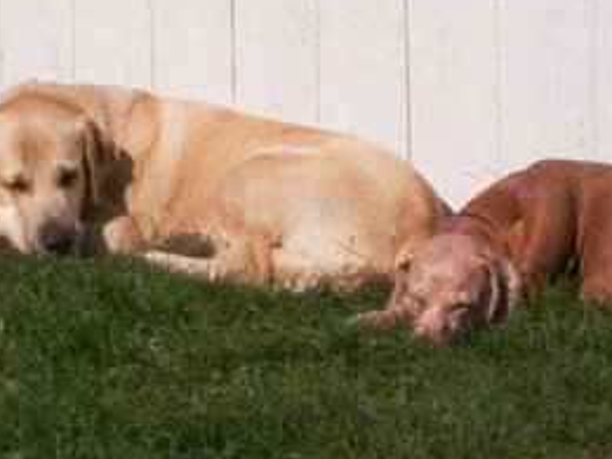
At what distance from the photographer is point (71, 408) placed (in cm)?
526

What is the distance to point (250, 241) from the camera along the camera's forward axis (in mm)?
7161

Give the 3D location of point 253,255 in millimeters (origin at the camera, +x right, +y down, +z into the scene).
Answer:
(-215, 105, 7115)

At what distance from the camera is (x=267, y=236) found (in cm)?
712

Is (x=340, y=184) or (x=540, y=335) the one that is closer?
(x=540, y=335)

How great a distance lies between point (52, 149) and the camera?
7313 mm

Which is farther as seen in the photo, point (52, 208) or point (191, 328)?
point (52, 208)

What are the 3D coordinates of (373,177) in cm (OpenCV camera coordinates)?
(27, -21, 712)

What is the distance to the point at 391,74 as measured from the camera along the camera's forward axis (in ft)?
25.5

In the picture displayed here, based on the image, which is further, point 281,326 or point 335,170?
point 335,170

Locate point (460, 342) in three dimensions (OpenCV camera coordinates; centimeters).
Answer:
(52, 38, 593)

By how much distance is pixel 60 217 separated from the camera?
285 inches

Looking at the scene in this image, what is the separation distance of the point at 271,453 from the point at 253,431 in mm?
107

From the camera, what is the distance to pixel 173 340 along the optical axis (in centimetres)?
593

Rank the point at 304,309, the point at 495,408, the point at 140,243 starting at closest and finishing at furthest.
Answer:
the point at 495,408 → the point at 304,309 → the point at 140,243

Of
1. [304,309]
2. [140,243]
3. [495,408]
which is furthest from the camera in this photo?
[140,243]

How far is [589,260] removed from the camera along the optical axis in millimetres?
6666

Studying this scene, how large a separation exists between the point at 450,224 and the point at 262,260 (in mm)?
888

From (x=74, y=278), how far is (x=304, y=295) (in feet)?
2.85

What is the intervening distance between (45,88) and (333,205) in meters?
1.60

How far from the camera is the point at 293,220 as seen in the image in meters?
7.07

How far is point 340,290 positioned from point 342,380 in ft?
3.69

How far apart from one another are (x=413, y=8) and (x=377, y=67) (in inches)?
12.8
